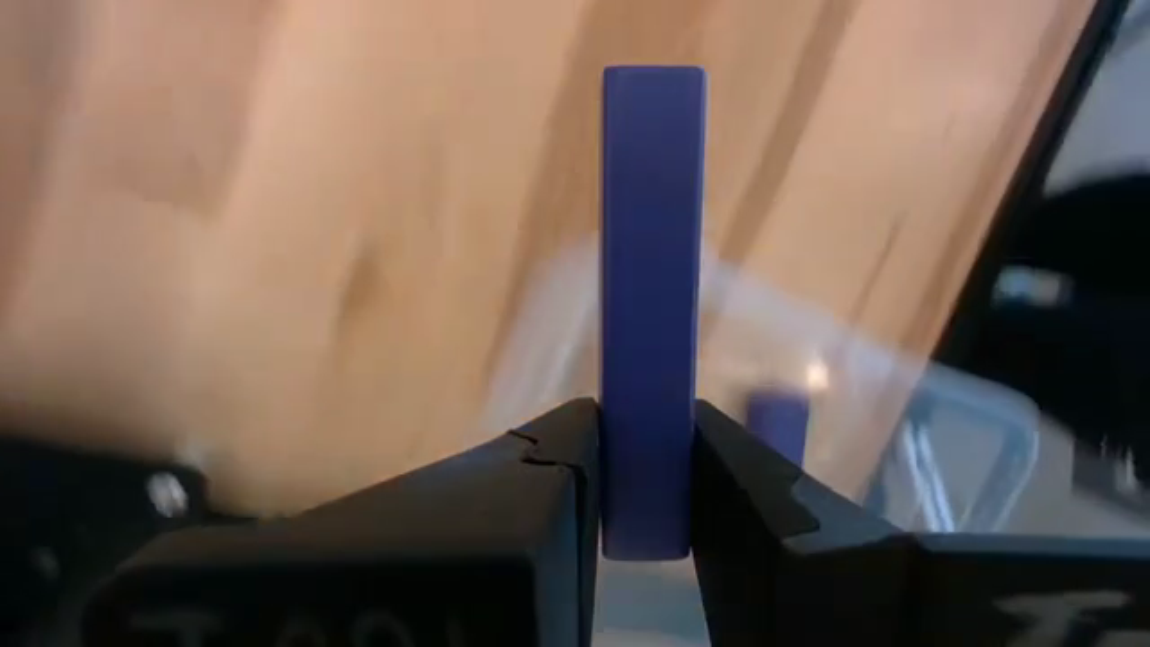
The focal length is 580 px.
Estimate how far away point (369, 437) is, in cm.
21.6
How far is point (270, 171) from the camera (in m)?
0.185
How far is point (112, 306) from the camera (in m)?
0.179
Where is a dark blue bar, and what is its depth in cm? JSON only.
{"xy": [653, 96], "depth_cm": 7.5}
